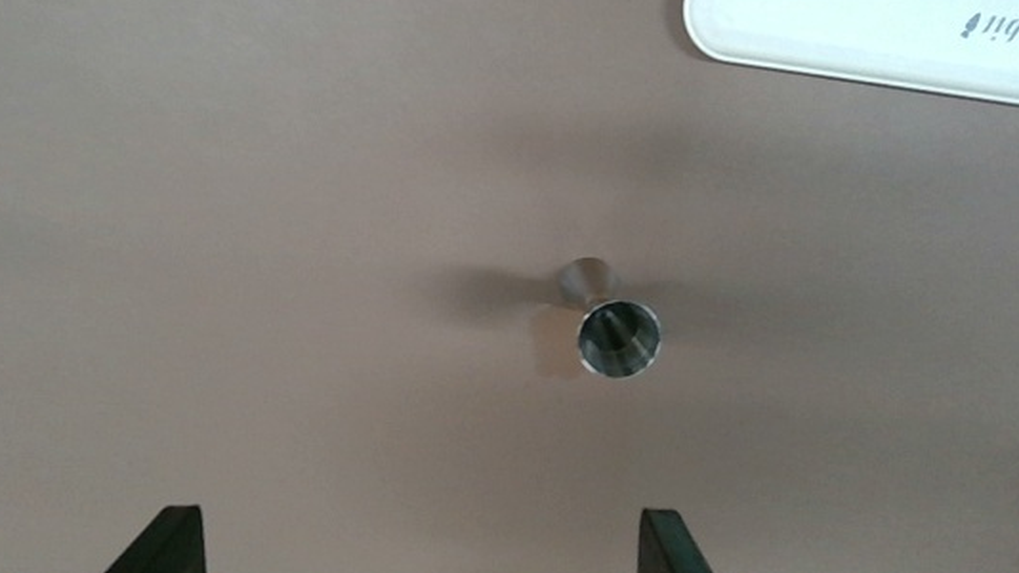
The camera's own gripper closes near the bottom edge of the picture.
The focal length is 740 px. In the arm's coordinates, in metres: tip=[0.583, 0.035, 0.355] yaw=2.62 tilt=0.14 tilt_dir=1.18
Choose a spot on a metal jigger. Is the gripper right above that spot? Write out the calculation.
Metal jigger: pixel (634, 333)
Where the gripper would land: (442, 244)
Offset right in the picture: about 0.112 m
Offset up in the picture: about -0.036 m
Picture right, in the arm's axes = (cos(yaw), sin(yaw)) = (cos(2.62), sin(2.62)) = (-0.867, 0.498)
Picture up, in the arm's axes = (-sin(yaw), cos(yaw)) = (-0.498, -0.867)
Move = offset right * picture right + offset up * picture up = 0.112 * (-0.867, 0.498) + (-0.036) * (-0.498, -0.867) = (-0.079, 0.087) m
New position = tip + move = (0.583, 0.035) + (-0.079, 0.087) = (0.504, 0.122) m
Distance to move = sqrt((-0.079)^2 + 0.087^2) = 0.118 m
Lined up (within 0.02 m)? 0.118 >= 0.02, so no
